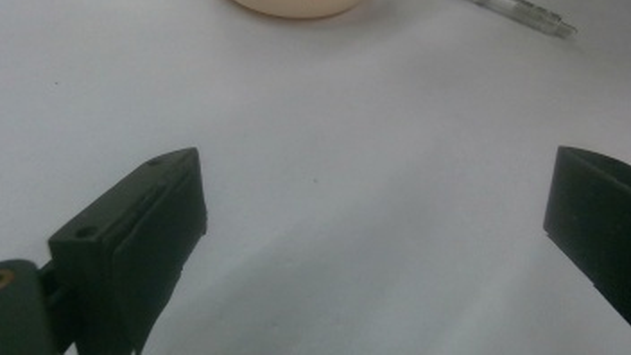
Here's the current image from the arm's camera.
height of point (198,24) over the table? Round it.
0 inches
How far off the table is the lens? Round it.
5 inches
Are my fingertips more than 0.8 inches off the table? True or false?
True
